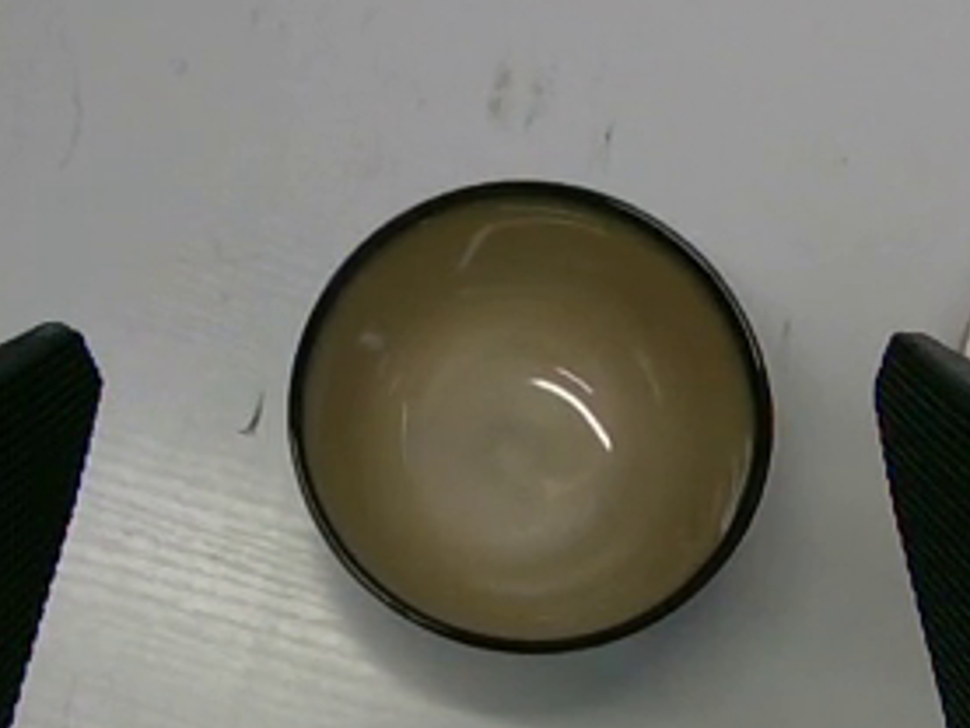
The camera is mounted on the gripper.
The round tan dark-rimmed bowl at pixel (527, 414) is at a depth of 39.8 cm.
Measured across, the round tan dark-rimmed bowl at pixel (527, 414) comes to 12.2 cm.
